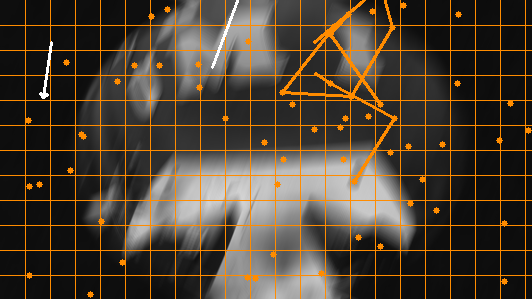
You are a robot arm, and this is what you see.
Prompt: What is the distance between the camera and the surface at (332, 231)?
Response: about 7.9cm

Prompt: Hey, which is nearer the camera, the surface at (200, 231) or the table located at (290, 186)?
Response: the surface at (200, 231)

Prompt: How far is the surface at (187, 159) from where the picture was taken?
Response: about 65.1cm

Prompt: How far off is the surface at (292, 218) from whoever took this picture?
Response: about 31.3cm

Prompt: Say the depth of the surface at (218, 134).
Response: about 50.2cm

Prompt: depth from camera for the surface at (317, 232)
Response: about 9.1cm

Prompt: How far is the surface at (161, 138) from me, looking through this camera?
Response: about 55.1cm

